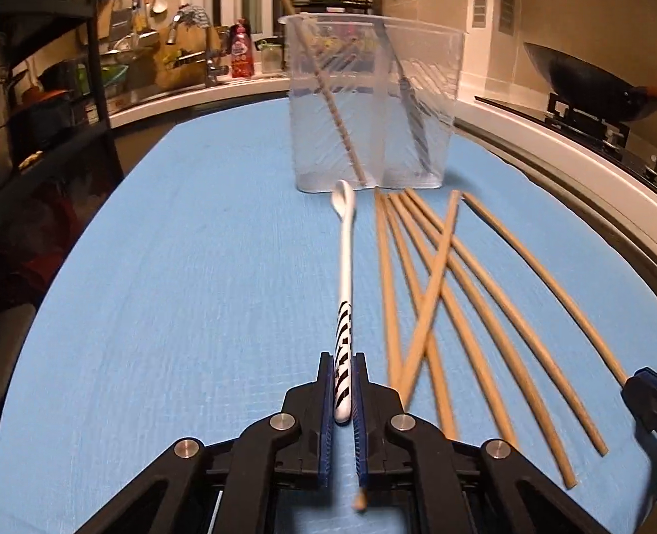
### Which would the camera see as farther away: pixel (257,70) or the white spoon located at (347,239)?
Pixel (257,70)

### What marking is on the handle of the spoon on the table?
The handle has black stripes on white, like a zebra pattern.

### distance from the white spoon located at (347,239) to the blue cloth located at (168,270)? Answer in m.
About 0.121 metres

### If you measured from the camera, would the blue cloth located at (168,270) or pixel (423,343) be closer?
Pixel (423,343)

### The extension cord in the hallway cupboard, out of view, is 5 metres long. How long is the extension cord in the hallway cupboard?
The extension cord is 5 metres long.

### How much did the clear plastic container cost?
Can't tell from the photo.

### Work out how far pixel (528,136) is from the camera's viewpoint. Answer in m.
About 0.350 metres

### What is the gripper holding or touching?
The gripper's jaws are closed around the patterned handle of a white spoon.

